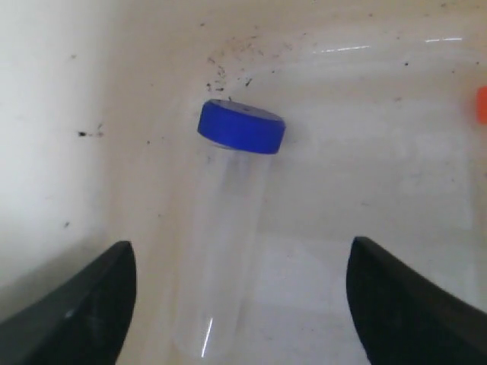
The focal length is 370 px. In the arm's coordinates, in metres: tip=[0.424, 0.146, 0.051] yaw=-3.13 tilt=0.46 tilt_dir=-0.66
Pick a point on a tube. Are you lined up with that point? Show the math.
Tube: at (228, 251)
Going straight down, the gripper lands at: (282, 227)
Gap right in the image ≈ -0.025 m
Gap up in the image ≈ -0.014 m
Image right, in the arm's axes = (cos(yaw), sin(yaw)) = (cos(-3.13), sin(-3.13)) = (-1.000, -0.012)
Image up, in the arm's axes = (-sin(yaw), cos(yaw)) = (0.012, -1.000)
Move = gap right × image right + gap up × image up = -0.025 × (-1.000, -0.012) + (-0.014) × (0.012, -1.000) = (0.025, 0.014) m
Goal = tip + move = (0.424, 0.146) + (0.025, 0.014) = (0.449, 0.160) m
Distance to move = √(0.025² + 0.014²) = 0.029 m
Lined up (within 0.02 m)? 0.029 ≥ 0.02, so no
